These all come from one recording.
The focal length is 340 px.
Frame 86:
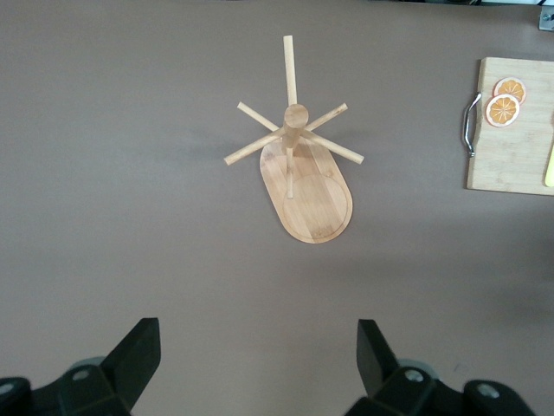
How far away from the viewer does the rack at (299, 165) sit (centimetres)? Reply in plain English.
61.3 centimetres, roughly.
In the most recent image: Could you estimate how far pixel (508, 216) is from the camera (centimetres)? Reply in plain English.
63.6 centimetres or so.
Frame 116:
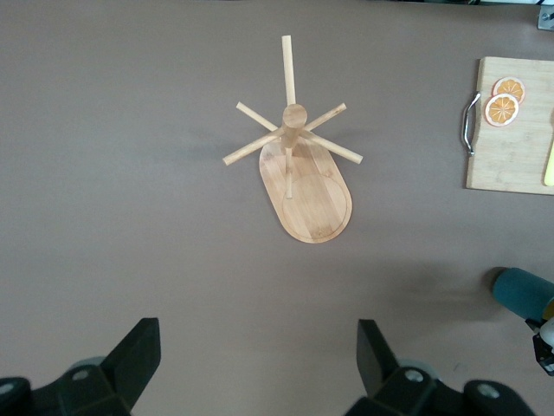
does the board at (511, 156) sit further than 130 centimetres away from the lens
no
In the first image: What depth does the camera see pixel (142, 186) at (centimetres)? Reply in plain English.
It's 62.4 centimetres away.
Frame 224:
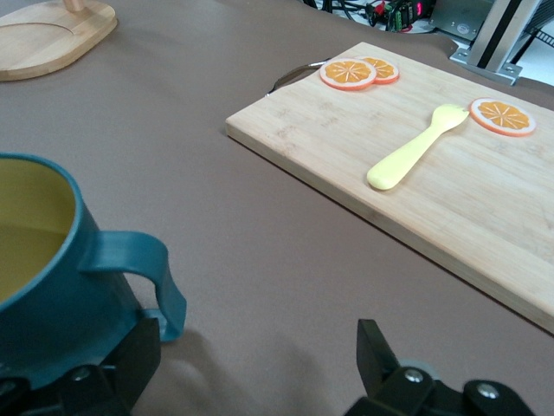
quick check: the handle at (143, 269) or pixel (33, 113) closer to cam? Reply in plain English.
The handle at (143, 269), I think.
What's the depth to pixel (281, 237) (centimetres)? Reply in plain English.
Maybe 23.6 centimetres.
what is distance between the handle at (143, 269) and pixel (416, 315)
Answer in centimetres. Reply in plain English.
Around 16.1 centimetres, point to point.
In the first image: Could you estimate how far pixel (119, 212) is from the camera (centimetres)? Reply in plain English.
Around 62.7 centimetres.
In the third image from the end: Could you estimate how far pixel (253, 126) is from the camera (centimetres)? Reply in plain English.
Around 61.9 centimetres.
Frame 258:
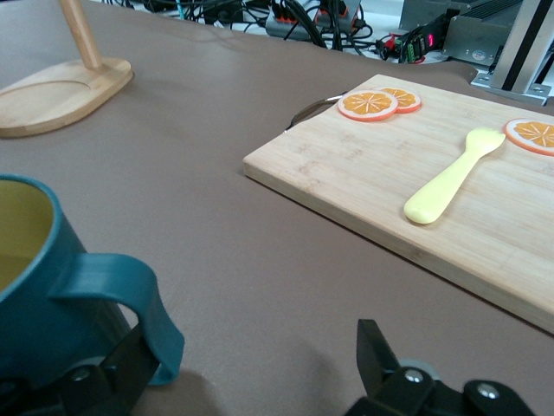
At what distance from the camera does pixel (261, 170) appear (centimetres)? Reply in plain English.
The camera is 27.0 centimetres from pixel (261, 170).
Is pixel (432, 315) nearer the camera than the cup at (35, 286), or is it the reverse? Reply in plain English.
Looks like the cup at (35, 286).
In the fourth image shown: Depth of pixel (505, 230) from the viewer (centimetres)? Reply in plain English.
That's 21.2 centimetres.
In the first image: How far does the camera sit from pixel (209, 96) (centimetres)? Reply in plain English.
About 61.4 centimetres from the camera.
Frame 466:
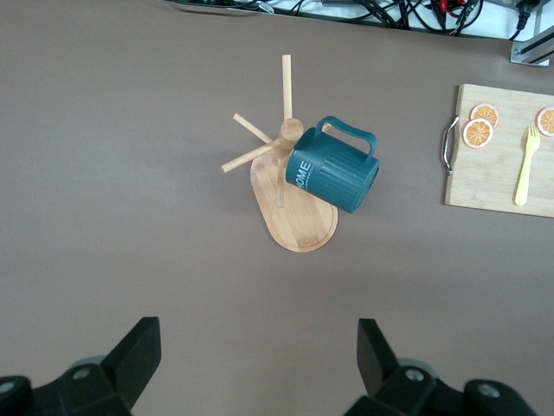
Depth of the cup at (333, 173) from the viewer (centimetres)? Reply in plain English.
About 40.1 centimetres from the camera.
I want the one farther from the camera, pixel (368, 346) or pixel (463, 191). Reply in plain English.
Pixel (463, 191) is further away.
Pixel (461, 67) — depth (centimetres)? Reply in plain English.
I'd say 66.2 centimetres.
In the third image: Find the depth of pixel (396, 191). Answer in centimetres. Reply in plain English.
Maybe 24.8 centimetres.
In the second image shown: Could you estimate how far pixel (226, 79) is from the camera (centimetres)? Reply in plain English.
It's 61.2 centimetres away.
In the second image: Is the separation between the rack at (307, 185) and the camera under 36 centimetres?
no
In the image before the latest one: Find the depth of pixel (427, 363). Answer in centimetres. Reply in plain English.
That's 16.8 centimetres.
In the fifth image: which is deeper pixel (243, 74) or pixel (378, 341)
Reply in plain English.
Pixel (243, 74) is further away.
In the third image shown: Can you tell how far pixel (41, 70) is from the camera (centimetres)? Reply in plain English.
Looks like 36.0 centimetres.
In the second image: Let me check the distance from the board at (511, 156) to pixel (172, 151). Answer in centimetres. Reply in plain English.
I'd say 62.4 centimetres.
